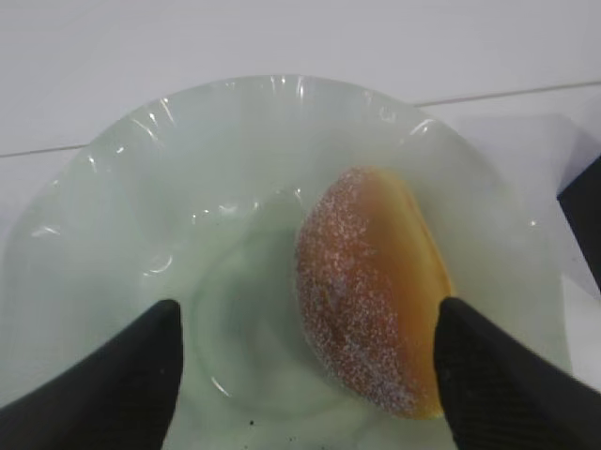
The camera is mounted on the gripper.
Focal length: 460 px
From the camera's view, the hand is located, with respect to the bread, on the left.
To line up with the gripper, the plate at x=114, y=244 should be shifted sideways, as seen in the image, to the right.
